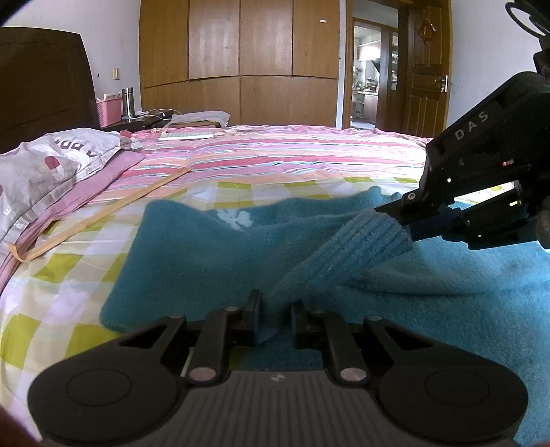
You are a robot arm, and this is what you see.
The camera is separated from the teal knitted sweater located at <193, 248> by 194 millimetres.
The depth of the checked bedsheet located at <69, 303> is 174 millimetres.
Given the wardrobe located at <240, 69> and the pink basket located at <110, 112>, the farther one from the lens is the wardrobe.
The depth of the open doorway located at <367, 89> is 4864 millimetres.
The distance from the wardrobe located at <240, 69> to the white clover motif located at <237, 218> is 1945 millimetres.
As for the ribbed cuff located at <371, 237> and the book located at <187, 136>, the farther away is the book.
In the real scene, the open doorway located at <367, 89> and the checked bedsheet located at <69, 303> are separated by 6235 millimetres, point to point.
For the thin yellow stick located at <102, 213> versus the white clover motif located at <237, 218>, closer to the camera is the white clover motif.
